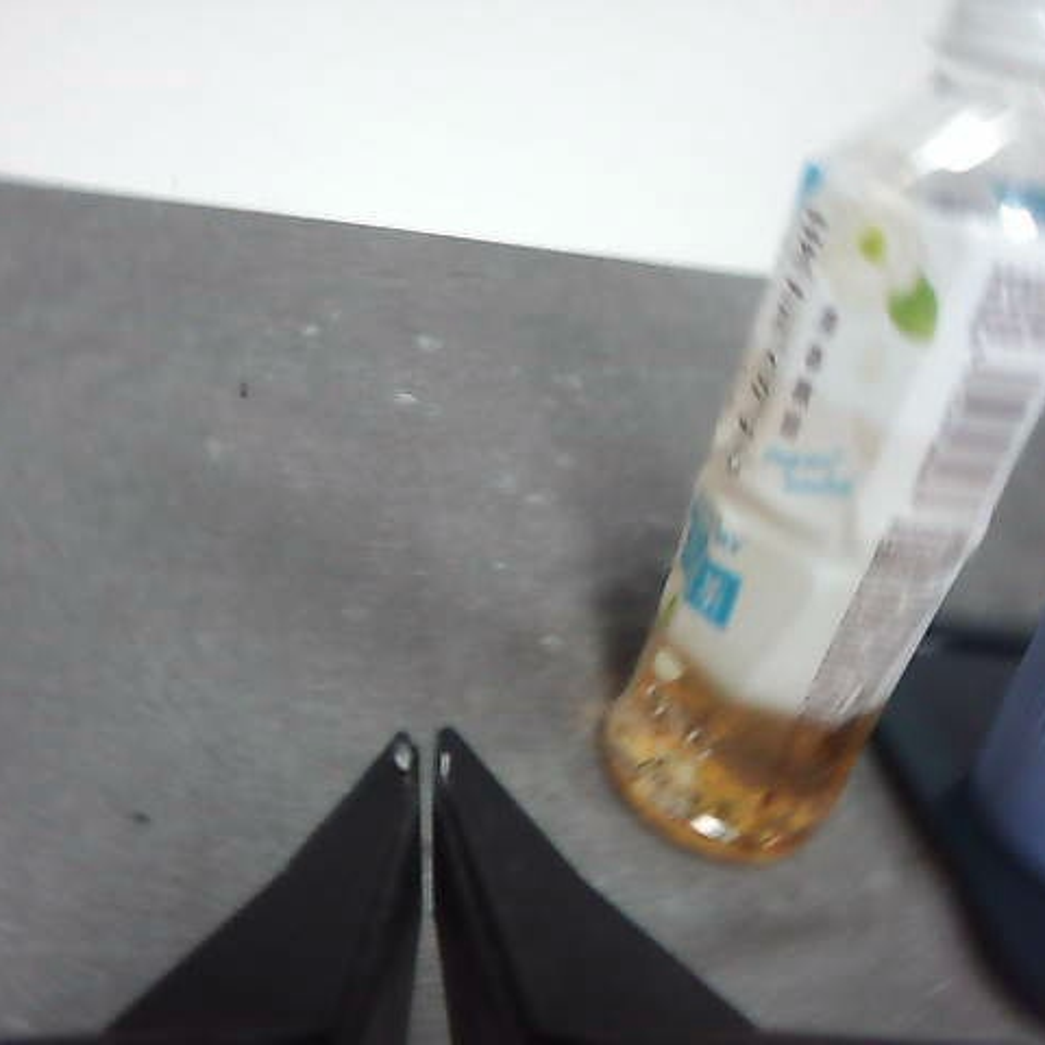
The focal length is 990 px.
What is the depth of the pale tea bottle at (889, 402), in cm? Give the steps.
Physical size ≈ 19.5 cm
Edges: (722, 859), (1014, 61)
Size in pixels = √((1014 − 722)² + (859 − 61)²) = 850 px
Distance from the camera = focal length × physical size ÷ size in pixels = 990 × 19.5 ÷ 850 = 22.7 cm
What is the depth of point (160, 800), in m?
0.257
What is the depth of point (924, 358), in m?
0.192
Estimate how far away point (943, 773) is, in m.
0.309
